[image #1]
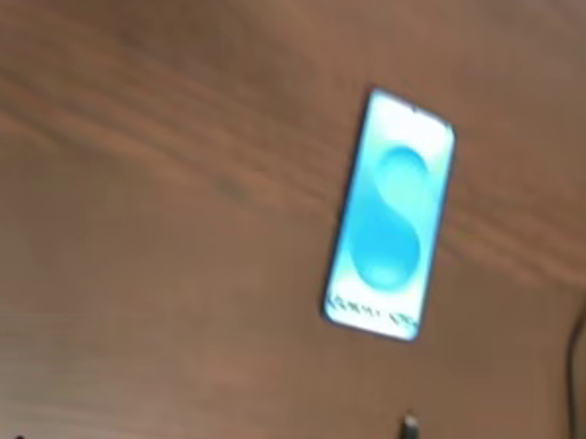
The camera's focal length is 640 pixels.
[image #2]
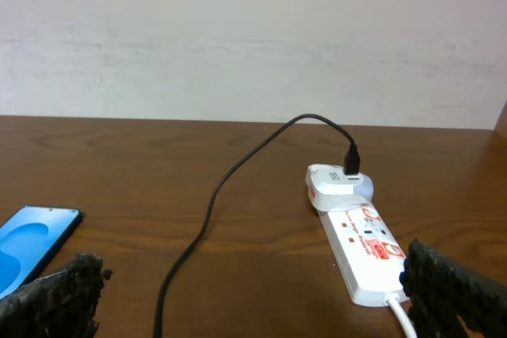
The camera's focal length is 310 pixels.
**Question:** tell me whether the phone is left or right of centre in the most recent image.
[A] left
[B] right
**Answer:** [A] left

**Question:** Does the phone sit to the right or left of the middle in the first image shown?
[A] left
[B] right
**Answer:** [B] right

